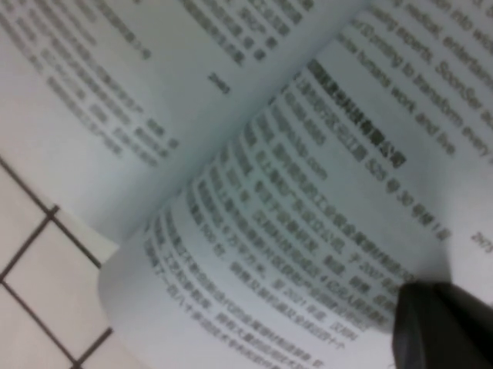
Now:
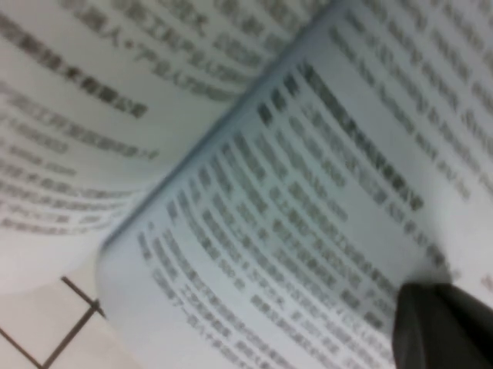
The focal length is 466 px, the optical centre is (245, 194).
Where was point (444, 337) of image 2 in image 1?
on the gripper
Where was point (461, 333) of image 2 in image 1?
on the gripper
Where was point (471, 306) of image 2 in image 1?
on the gripper
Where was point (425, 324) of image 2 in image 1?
on the gripper
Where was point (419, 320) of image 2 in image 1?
on the gripper
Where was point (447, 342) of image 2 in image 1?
on the gripper
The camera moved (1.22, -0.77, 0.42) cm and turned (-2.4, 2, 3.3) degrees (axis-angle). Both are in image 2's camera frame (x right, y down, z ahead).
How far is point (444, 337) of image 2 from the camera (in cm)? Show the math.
In image 1: it moves with the camera, so can't triangulate
Estimated depth ≈ 8.8 cm
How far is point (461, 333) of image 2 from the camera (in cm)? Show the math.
In image 1: it moves with the camera, so can't triangulate
Estimated depth ≈ 9.0 cm
